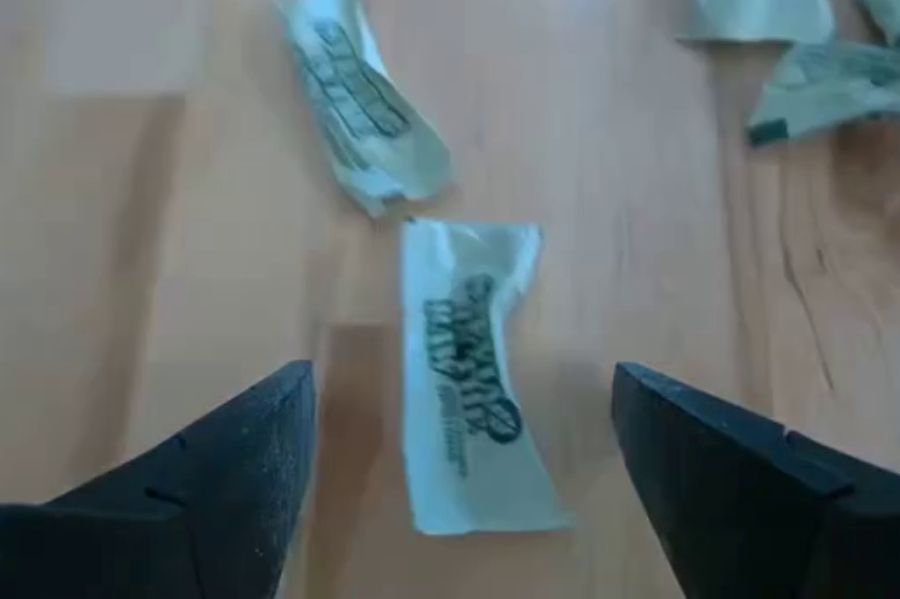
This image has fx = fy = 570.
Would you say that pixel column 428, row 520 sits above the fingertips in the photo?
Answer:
no
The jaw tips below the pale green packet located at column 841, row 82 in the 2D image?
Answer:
yes
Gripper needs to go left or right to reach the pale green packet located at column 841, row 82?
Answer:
right
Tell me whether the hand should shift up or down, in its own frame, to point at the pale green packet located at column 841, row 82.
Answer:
up
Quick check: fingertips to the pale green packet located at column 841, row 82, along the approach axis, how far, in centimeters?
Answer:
2.7 centimeters
